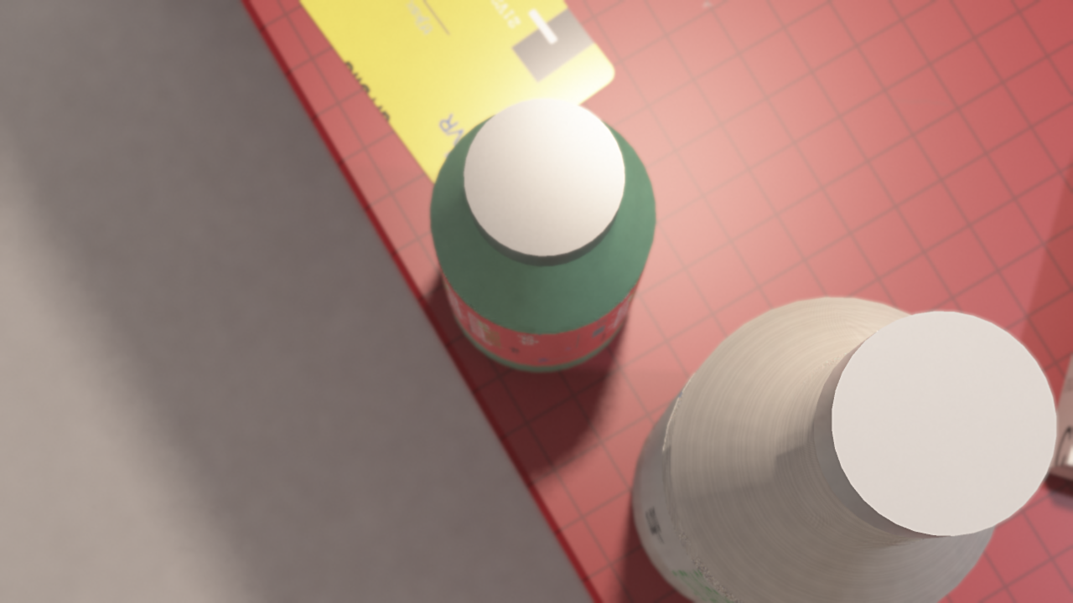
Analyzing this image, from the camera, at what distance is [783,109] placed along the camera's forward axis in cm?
51.0

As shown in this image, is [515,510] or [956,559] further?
[515,510]

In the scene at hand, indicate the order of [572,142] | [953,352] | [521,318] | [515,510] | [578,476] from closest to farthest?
[953,352] < [572,142] < [521,318] < [578,476] < [515,510]

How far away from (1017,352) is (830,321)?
0.078m

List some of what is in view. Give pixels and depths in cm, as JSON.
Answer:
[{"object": "bottle", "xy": [842, 456], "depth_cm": 26.8}]

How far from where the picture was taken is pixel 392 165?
0.508m

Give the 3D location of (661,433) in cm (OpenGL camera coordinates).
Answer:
(2.5, -2.6, -40.1)

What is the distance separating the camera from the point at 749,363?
0.345m

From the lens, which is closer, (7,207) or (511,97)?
(511,97)

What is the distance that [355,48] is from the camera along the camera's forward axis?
1.678 ft

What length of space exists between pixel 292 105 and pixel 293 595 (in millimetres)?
278

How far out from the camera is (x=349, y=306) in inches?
44.86

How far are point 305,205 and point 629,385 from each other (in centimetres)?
66.9

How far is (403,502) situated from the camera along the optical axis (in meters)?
1.125

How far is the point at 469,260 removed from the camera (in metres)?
0.403

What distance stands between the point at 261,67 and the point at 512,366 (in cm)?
69.3

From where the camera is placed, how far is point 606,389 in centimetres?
50.1

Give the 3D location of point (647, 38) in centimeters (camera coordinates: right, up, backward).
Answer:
(2.8, 6.7, -51.3)
